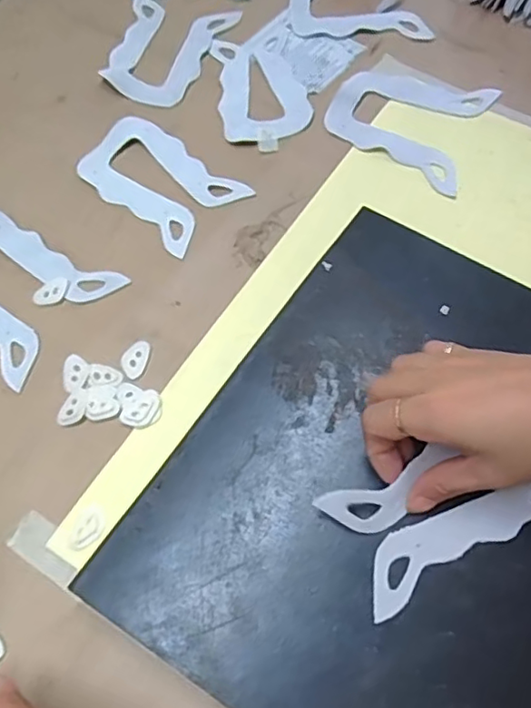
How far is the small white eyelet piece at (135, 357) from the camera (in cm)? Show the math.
Endpoints: (148, 343), (126, 377)
Actual span ~ 2.7 cm
Apparent span = sqrt((148 - 126)**2 + (377 - 343)**2) = 40 px
Focal length ~ 590 px
Distance from the camera = focal length * actual span / apparent span = 590 * 2.7 / 40 = 39.8 cm
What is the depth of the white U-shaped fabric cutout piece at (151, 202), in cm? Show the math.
Endpoints: (119, 119), (226, 204)
Actual span ~ 10.5 cm
Apparent span = sqrt((226 - 119)**2 + (204 - 119)**2) = 137 px
Distance from the camera = focal length * actual span / apparent span = 590 * 10.5 / 137 = 45.2 cm
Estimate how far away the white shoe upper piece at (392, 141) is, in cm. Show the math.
Endpoints: (323, 119), (457, 180)
Actual span ~ 11.8 cm
Apparent span = sqrt((457 - 323)**2 + (180 - 119)**2) = 147 px
Distance from the camera = focal length * actual span / apparent span = 590 * 11.8 / 147 = 47.4 cm
